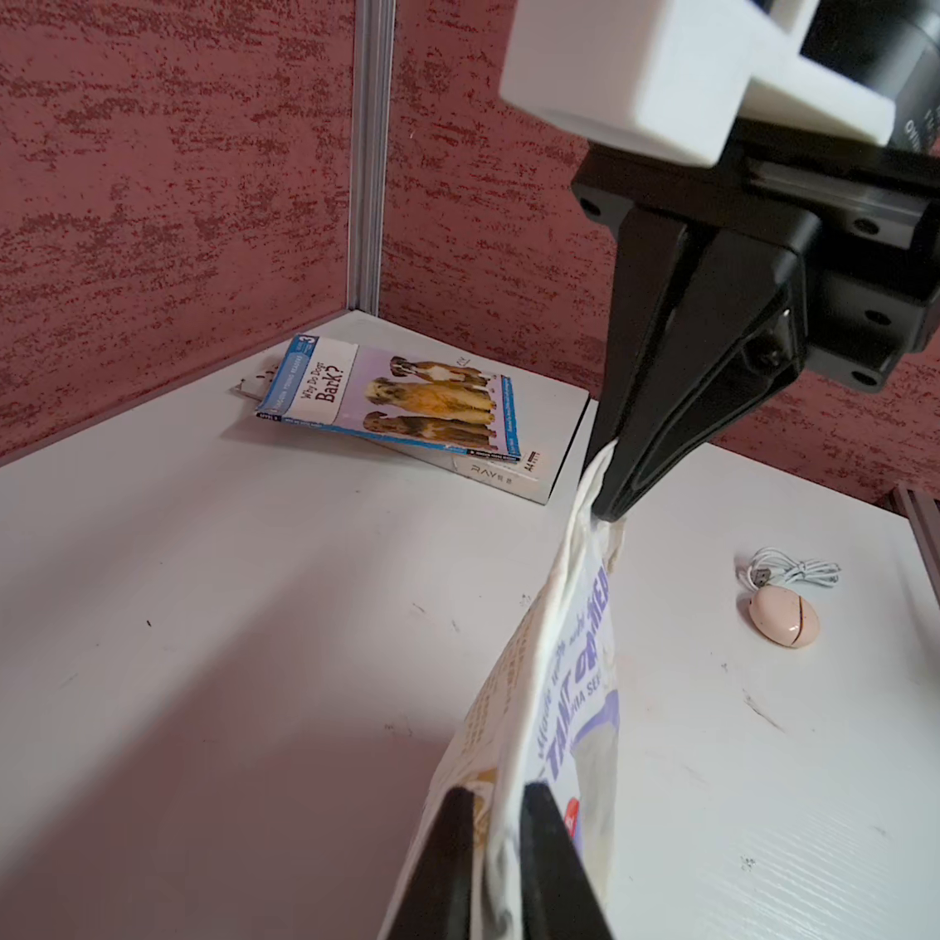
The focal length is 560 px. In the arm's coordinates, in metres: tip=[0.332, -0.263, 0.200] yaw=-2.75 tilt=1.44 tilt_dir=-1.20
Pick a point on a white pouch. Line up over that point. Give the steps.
White pouch: at (539, 731)
Where the gripper would land: (499, 810)
Error right in the picture: about 0.006 m
Error up in the picture: about 0.010 m
Picture right, in the arm's axes = (cos(yaw), sin(yaw)) = (cos(-2.75), sin(-2.75)) = (-0.924, -0.382)
Picture up, in the arm's axes = (-sin(yaw), cos(yaw)) = (0.382, -0.924)
Move = error right * picture right + error up * picture up = 0.006 * (-0.924, -0.382) + 0.010 * (0.382, -0.924) = (-0.002, -0.012) m
Goal = tip + move = (0.332, -0.263) + (-0.002, -0.012) = (0.330, -0.275) m
Distance to move = sqrt((-0.002)^2 + (-0.012)^2) = 0.012 m
Lined up before moving (within 0.02 m)? 0.012 < 0.02, so yes
